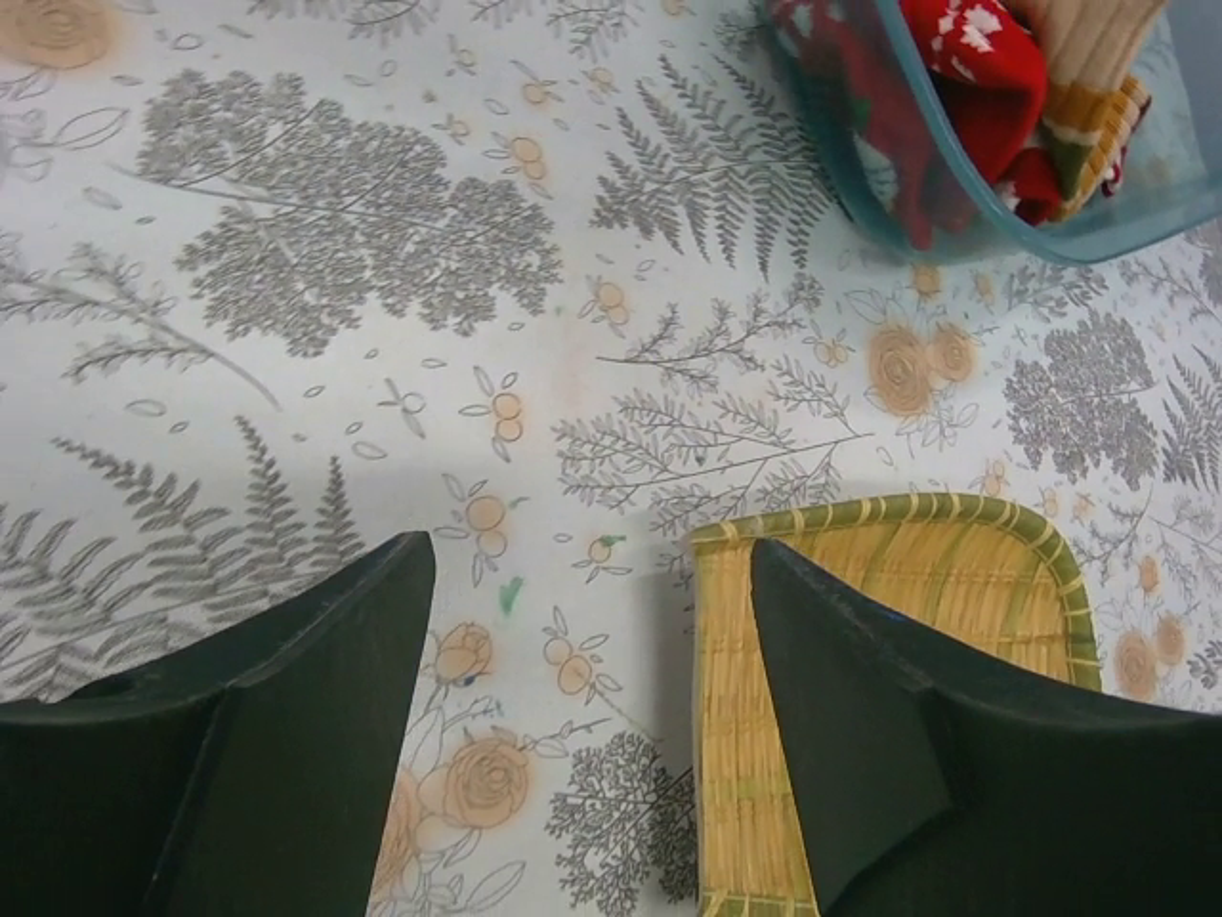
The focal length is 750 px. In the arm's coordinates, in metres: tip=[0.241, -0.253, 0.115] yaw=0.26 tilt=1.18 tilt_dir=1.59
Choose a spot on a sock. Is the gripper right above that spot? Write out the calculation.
Sock: pixel (1093, 39)
Going straight down, the gripper lands at: (436, 585)
Error right in the picture ≈ 0.218 m
Error up in the picture ≈ 0.216 m
Picture right, in the arm's axes = (cos(yaw), sin(yaw)) = (cos(0.26), sin(0.26)) = (0.966, 0.257)
Picture up, in the arm's axes = (-sin(yaw), cos(yaw)) = (-0.257, 0.966)
Move = error right × picture right + error up × picture up = 0.218 × (0.966, 0.257) + 0.216 × (-0.257, 0.966) = (0.155, 0.265) m
New position = tip + move = (0.241, -0.253) + (0.155, 0.265) = (0.396, 0.012) m
Length of the move = √(0.155² + 0.265²) = 0.307 m
Lined up (within 0.02 m)? 0.307 ≥ 0.02, so no
